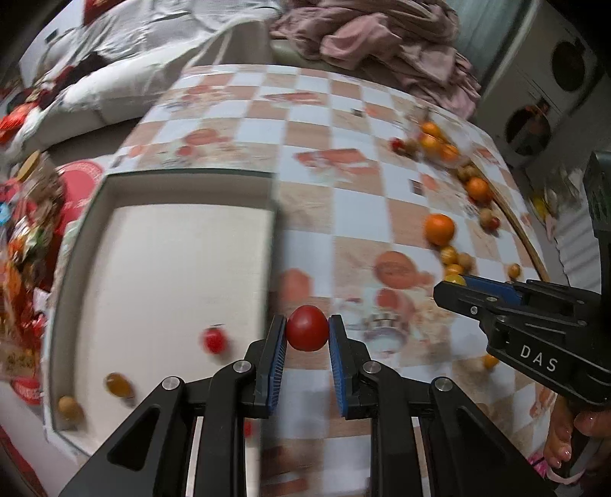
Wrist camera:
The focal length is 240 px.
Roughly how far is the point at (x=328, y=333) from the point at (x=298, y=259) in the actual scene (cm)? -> 11.2 cm
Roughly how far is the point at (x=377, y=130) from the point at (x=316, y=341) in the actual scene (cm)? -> 34.7 cm
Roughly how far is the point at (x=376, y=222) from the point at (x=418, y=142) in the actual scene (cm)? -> 18.0 cm
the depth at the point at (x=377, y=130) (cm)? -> 32.7 cm
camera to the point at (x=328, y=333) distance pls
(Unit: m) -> 0.115 m
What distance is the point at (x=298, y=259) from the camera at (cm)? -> 21.8 cm
